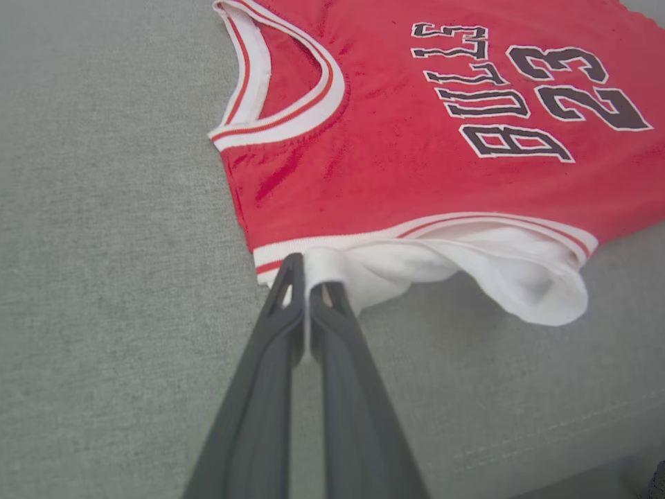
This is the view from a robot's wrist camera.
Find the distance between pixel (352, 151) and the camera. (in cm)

Somewhere near 20.6 cm.

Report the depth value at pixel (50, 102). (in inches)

About 8.2 in from the camera.

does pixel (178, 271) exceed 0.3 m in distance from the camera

nope

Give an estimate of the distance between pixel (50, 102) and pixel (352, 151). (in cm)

roughly 20.4 cm

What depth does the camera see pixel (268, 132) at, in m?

Roughly 0.205 m.

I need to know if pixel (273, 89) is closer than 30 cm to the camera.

yep

